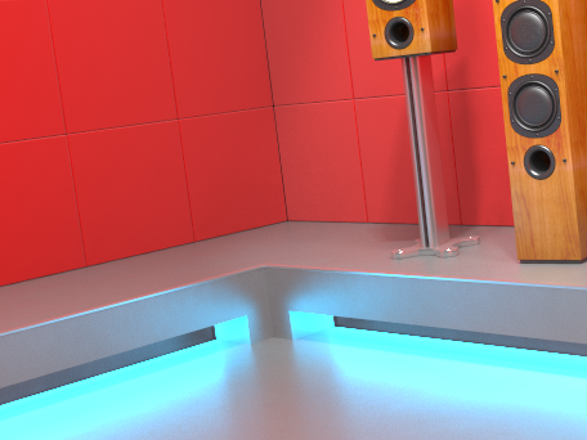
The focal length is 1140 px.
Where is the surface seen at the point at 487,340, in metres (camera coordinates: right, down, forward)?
(0.59, 0.37, 3.43)

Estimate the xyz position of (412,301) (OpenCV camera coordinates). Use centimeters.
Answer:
(35, 24, 336)

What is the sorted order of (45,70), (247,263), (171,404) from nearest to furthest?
(171,404), (247,263), (45,70)

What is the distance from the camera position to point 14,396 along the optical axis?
138 inches

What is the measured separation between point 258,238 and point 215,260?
46 cm

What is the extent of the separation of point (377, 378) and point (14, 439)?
0.99m

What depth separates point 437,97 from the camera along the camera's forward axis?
13.8 feet

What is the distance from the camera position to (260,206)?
4881mm

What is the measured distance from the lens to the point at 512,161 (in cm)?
327

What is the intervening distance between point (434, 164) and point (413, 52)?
1.23 feet

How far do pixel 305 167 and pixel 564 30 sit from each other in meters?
1.86

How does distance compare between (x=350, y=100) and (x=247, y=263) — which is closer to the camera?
(x=247, y=263)

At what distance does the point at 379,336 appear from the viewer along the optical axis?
12.2 feet

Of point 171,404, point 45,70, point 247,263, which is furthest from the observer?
point 45,70

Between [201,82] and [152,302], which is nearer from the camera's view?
[152,302]

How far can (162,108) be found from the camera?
455 centimetres

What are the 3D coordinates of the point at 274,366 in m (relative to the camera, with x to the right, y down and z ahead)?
(-0.06, 0.45, 3.51)

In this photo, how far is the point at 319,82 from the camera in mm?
4672

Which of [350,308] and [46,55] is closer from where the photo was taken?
[350,308]

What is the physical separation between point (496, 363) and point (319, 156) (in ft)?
5.73

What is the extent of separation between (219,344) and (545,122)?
1386 mm

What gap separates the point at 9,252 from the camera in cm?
414

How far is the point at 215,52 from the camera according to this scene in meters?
4.72
